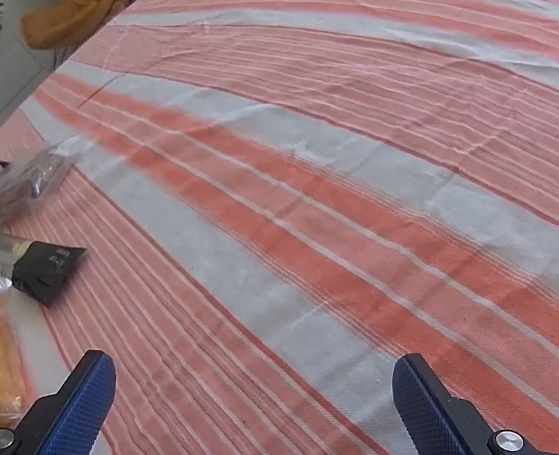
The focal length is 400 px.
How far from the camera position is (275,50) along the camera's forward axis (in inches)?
10.88

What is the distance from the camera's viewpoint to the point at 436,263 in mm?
144

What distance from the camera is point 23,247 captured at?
0.243m

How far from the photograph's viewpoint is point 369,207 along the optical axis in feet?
0.558

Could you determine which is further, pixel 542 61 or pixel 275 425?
pixel 542 61

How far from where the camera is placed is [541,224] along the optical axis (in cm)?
13.5

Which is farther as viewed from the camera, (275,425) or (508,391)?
(275,425)

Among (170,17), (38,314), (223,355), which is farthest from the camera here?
(170,17)

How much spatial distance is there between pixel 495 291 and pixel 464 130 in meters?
0.082

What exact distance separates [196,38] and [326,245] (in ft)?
0.905

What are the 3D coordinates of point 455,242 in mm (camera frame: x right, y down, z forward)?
(68, 5, 146)

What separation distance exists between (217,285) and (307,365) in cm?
5.8

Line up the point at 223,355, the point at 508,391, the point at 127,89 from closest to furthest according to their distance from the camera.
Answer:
the point at 508,391 → the point at 223,355 → the point at 127,89

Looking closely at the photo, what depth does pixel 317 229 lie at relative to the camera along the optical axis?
0.173 meters

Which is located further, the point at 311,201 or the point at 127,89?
the point at 127,89

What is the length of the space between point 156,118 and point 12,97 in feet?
8.480

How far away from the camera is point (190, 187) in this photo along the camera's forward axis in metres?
0.222

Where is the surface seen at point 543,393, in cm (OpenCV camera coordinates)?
(8.8, 5.2, 10.3)

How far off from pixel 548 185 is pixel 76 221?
275 millimetres

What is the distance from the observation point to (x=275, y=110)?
9.16 inches

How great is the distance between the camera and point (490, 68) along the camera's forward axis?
0.190 m

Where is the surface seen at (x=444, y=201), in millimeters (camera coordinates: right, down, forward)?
(69, -11, 158)

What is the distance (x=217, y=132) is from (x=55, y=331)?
15.4 centimetres
